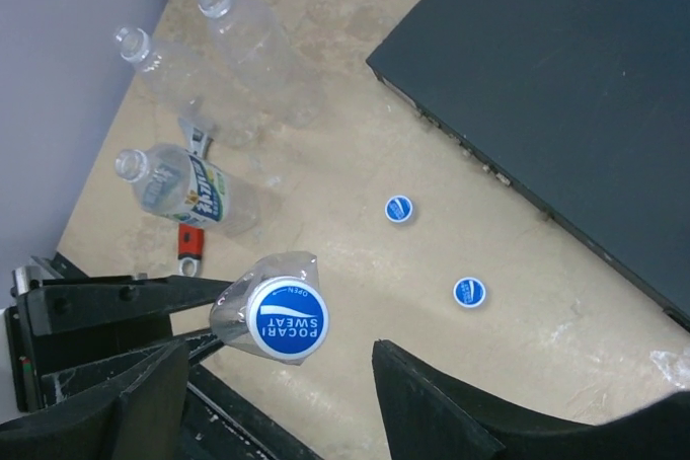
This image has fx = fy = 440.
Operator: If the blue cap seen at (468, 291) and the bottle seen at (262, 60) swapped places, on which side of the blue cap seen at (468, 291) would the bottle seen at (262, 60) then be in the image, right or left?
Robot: Right
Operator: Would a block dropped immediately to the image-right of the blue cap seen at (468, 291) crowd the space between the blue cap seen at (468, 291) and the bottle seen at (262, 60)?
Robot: No
